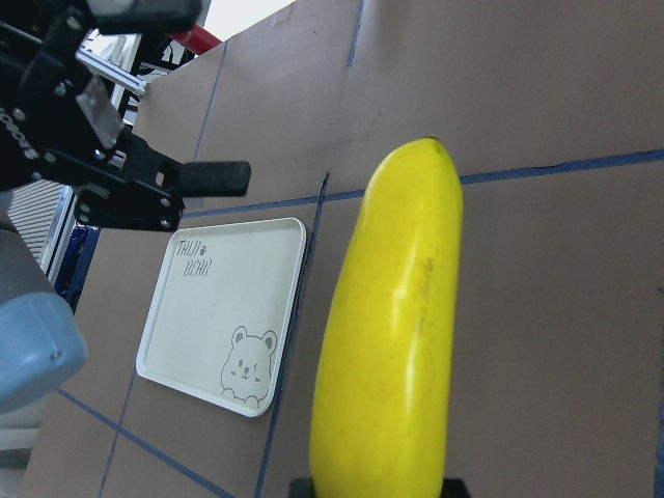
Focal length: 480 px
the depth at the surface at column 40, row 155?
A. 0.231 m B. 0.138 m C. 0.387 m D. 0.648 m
A
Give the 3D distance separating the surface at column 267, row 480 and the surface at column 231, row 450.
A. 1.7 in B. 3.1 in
B
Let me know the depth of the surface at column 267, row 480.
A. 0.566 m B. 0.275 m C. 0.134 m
A
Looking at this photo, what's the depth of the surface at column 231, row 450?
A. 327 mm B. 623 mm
B
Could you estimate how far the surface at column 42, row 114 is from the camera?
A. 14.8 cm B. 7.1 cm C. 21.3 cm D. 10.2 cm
C
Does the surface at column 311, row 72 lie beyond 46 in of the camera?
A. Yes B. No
B
